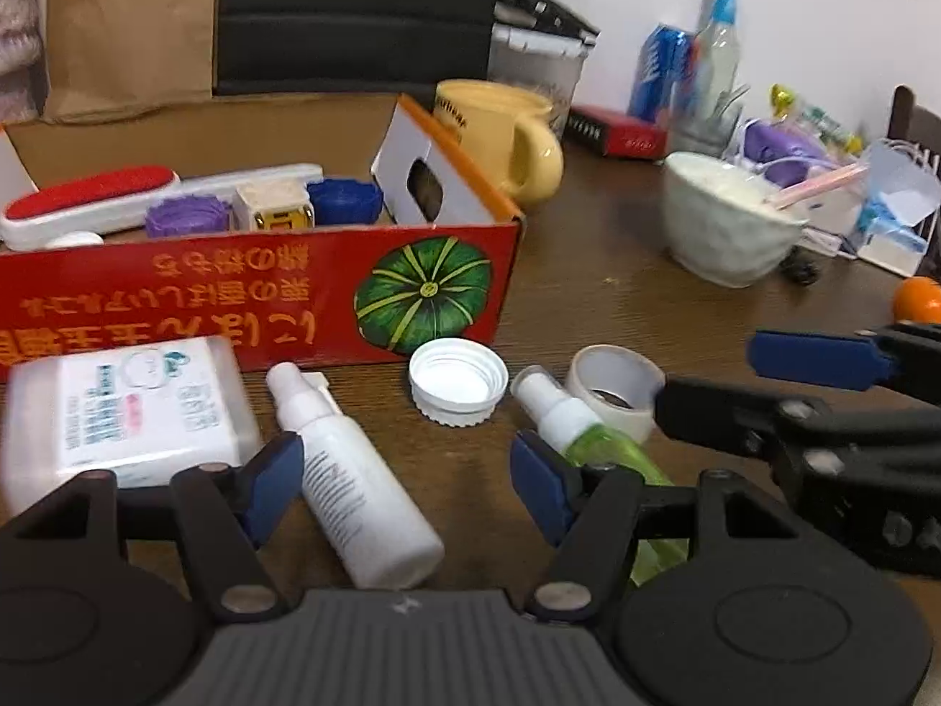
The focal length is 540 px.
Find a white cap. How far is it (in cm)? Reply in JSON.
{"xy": [456, 381], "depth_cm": 21.7}
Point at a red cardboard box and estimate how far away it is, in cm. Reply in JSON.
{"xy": [181, 305], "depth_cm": 19.7}
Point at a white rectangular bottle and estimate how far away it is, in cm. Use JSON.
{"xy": [124, 413], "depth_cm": 14.5}
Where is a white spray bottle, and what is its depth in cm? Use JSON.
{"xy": [354, 485], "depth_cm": 15.9}
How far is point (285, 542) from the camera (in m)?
0.164
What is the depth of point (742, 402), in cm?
11.6
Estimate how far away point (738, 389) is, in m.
0.117
